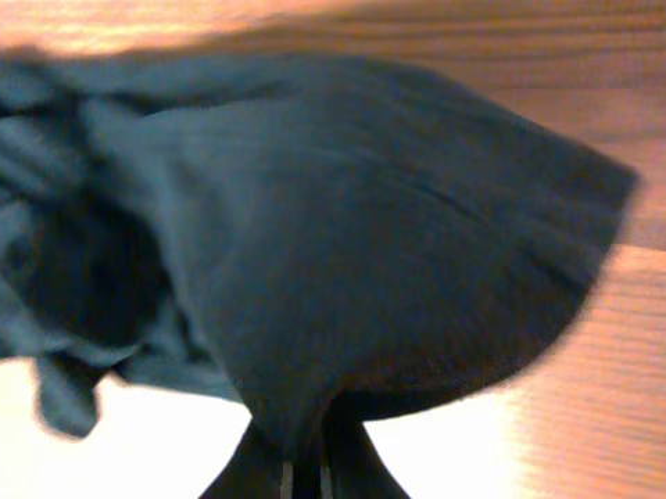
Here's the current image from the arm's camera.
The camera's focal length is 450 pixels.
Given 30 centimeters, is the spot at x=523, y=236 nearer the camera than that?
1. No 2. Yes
2
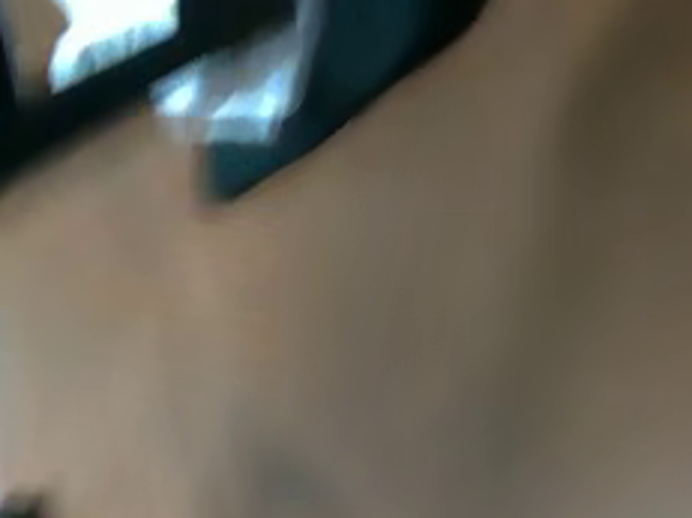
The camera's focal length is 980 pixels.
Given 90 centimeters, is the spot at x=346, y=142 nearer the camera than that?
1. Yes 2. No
1
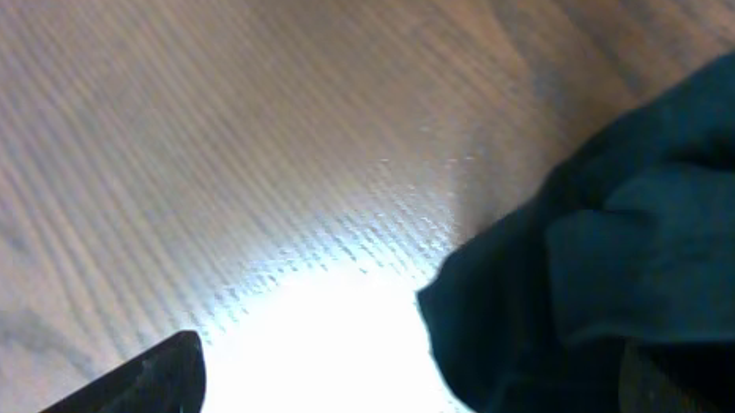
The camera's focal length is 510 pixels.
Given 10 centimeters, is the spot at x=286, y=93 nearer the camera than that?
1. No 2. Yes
1
